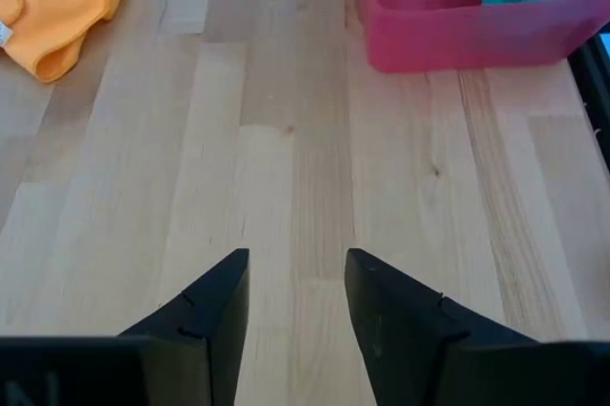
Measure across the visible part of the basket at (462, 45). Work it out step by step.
Real size ≈ 17.2 cm
Edges: (365, 36), (591, 36)
Size in the image = 591 − 365 = 226 px
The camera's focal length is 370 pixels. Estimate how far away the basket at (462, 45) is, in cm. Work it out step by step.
Depth = focal length × real size ÷ size in the image = 370 × 17.2 ÷ 226 = 28.2 cm
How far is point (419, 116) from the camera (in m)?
0.306
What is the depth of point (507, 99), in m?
0.304
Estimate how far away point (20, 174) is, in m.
0.319
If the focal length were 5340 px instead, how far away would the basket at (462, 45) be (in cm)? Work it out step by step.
Depth = focal length × real size ÷ size in the image = 5340 × 17.2 ÷ 226 = 406.4 cm
